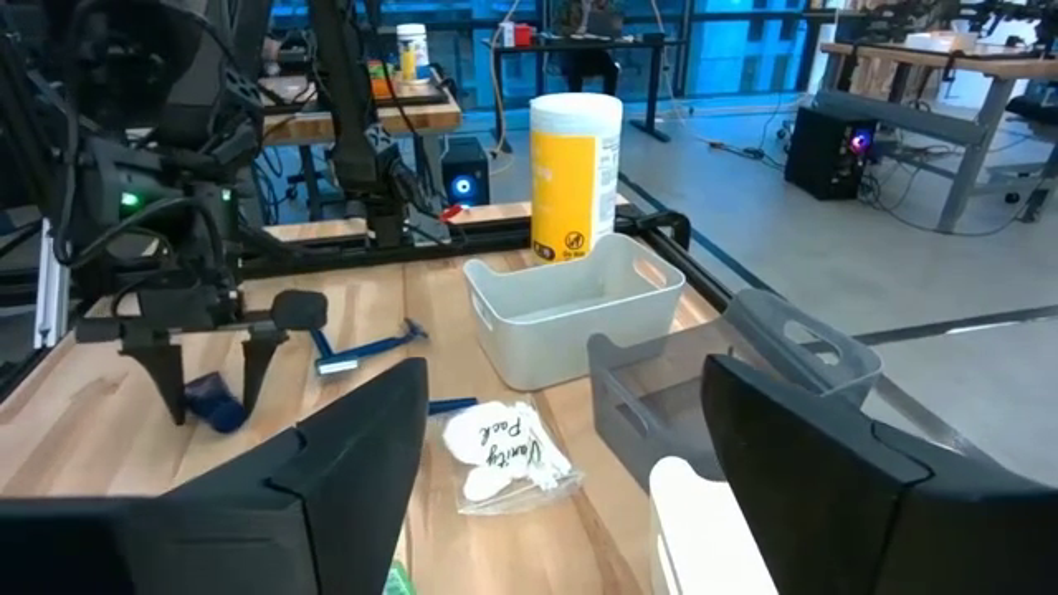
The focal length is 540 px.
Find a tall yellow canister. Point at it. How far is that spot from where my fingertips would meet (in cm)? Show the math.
Where the fingertips would meet: at (578, 387), depth ~ 10.9 cm
Tall yellow canister: at (574, 118), depth ~ 59.3 cm
Forward = object depth - fingertip depth = 59.3 - 10.9 = 48.4 cm
Right of the fingertips ~ 4.3 cm
Down from the fingertips ~ -21.3 cm
Straight-line distance = sqrt(forward**2 + right**2 + down**2) = sqrt(48.4**2 + 4.3**2 + (-21.3)**2) = 53.1 cm
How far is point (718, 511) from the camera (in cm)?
30.8
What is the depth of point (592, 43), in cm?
416.6
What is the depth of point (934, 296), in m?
2.355
